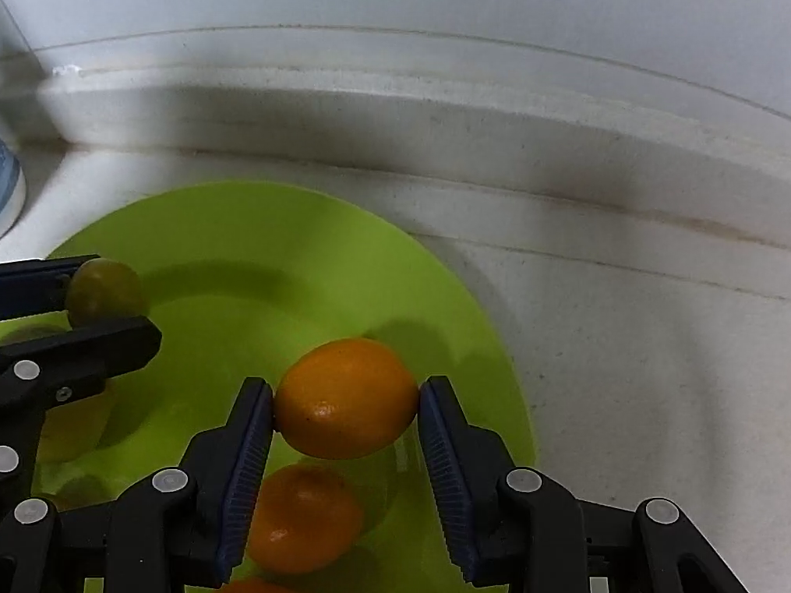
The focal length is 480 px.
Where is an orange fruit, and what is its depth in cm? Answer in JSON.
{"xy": [344, 400], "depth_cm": 11.2}
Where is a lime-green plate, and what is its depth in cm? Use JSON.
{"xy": [253, 274], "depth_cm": 17.7}
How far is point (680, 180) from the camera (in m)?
0.159
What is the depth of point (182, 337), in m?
0.173
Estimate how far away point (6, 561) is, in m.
0.050
